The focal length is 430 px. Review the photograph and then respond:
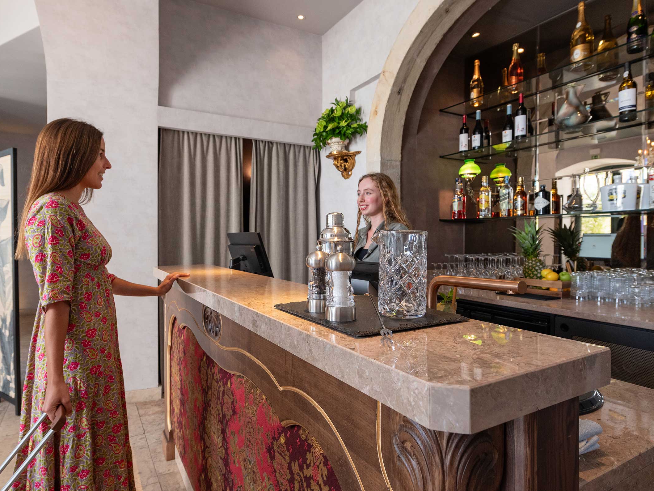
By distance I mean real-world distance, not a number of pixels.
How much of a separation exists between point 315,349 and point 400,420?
20 centimetres

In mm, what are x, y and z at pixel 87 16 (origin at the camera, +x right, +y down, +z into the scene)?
(-1901, -1812, 3254)

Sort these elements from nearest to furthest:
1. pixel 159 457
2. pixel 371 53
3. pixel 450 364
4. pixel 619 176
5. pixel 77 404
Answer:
pixel 450 364, pixel 77 404, pixel 159 457, pixel 619 176, pixel 371 53

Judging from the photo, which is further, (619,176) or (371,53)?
(371,53)

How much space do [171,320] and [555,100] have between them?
3200 millimetres

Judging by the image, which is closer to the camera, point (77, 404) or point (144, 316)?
point (77, 404)

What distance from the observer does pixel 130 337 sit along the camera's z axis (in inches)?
135

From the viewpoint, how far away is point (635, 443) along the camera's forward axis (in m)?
0.96

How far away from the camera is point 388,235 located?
96cm

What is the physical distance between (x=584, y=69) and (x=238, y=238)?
2.64 m

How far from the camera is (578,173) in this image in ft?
11.0

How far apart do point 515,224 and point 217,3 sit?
336cm

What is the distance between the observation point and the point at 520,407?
62 cm

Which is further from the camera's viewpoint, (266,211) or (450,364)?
(266,211)

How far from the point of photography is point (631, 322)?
2.25 metres

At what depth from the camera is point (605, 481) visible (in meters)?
0.84

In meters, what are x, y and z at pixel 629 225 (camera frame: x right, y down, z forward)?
(2.05, -0.14, 3.09)

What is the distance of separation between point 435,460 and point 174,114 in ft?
12.1

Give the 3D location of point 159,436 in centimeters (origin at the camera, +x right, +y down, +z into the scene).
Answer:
(-117, 133, 290)

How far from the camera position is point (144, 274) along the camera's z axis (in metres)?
3.49

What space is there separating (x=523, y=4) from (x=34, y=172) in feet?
11.0

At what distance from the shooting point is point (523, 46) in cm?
369

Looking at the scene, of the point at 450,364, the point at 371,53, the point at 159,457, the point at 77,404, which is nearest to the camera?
the point at 450,364
